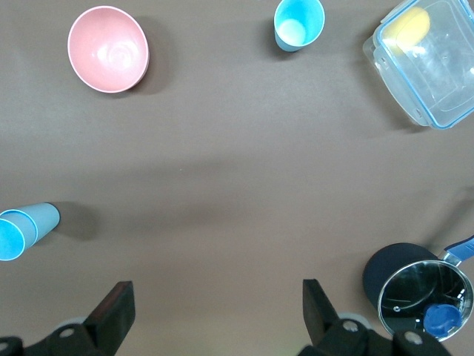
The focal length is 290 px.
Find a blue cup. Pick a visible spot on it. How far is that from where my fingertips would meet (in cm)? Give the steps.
Where the fingertips would meet: at (219, 283), depth ≈ 16.4 cm
Blue cup: at (298, 20), depth ≈ 49.7 cm
Forward = object depth - fingertip depth = 49.7 - 16.4 = 33.3 cm
Right of the fingertips ≈ 11.6 cm
Down from the fingertips ≈ -33.7 cm
Straight-line distance = √(forward² + right² + down²) = √(33.3² + 11.6² + (-33.7)²) = 48.8 cm
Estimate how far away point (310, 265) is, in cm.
59.8
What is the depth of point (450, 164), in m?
0.548
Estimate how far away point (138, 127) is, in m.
0.548
